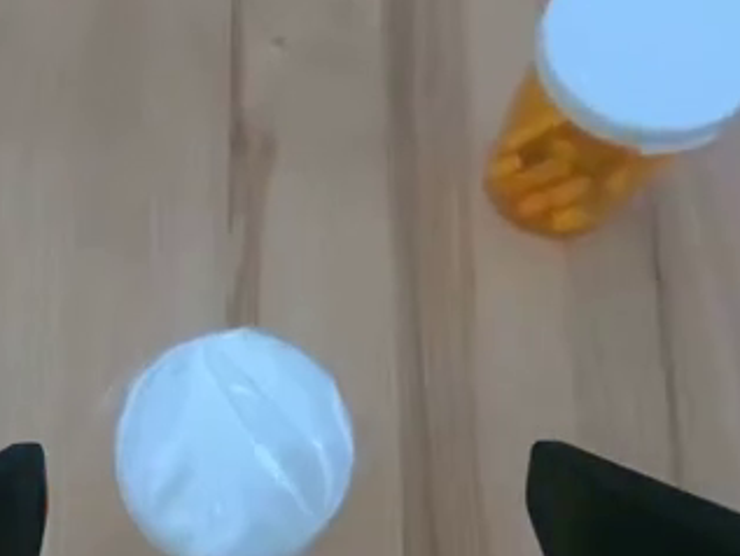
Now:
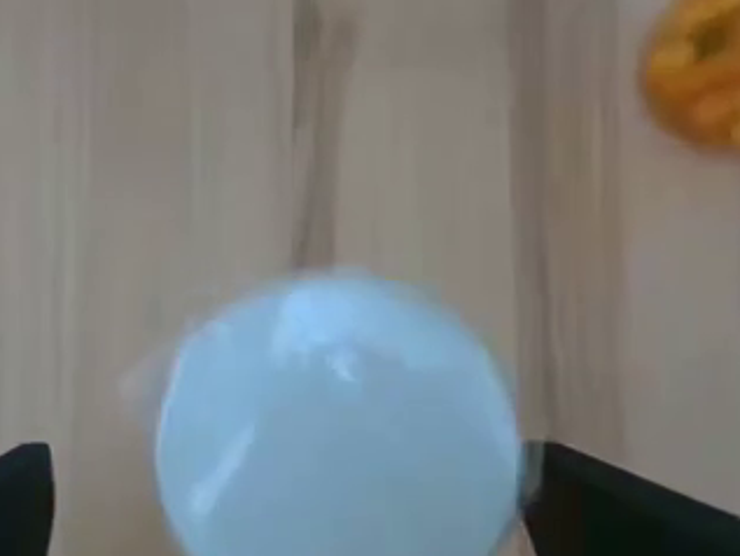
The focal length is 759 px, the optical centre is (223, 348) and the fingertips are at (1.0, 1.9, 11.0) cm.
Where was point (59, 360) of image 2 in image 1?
[46, 397]
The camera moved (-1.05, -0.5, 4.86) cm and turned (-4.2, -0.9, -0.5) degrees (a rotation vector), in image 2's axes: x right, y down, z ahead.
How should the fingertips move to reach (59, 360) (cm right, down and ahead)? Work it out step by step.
In image 1: (46, 397)
Lens distortion: small
Corrected for the turn = (46, 397) rotated by (4.2, 0.9, 0.5) degrees = (59, 340)
Shift in y = 340 − 360 = -20 px
Pixels from centre = 340 − 348 = -8 px
Depth = (focal length × move down − pixels from centre × move ahead) / shift = (759 × (-0.5) − (-8) × 4.86) / (-20) = (-379.5 − (-38.88)) / (-20) = -340.62 / (-20) = 17.0 cm
Right of the camera = (x − centre x) × depth / focal length = (59 − 223) × 17.0 / 759 = -3.7 cm
Down from the camera = (y − centre y) × depth / focal length = (360 − 348) × 17.0 / 759 = 0.3 cm
Offset = (right, down, depth) − fingertips = (-3.7, 0.3, 17.0) − (1.0, 1.9, 11.0) = (-4.7, -1.6, 6.0) cm
Between the fingers? no
